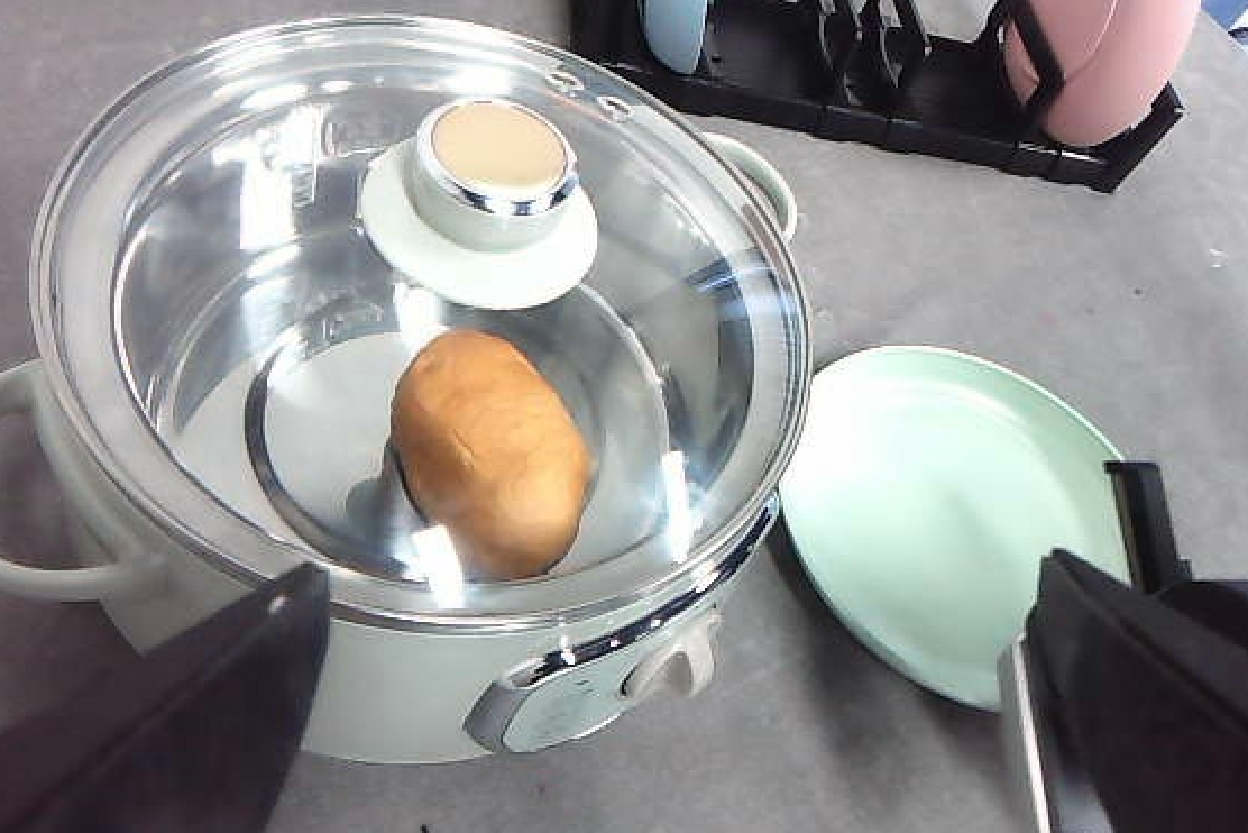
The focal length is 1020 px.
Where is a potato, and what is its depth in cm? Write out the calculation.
Pixel: (488, 445)
Edge pixels: (414, 360), (567, 549)
Apparent size = √((567 − 414)² + (549 − 360)²) = 243 px
Actual size ≈ 8.3 cm
Distance from the camera = focal length × actual size ÷ apparent size = 1020 × 8.3 ÷ 243 = 34.8 cm
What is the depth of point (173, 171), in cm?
34.0
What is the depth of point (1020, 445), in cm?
56.5
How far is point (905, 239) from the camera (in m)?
0.646
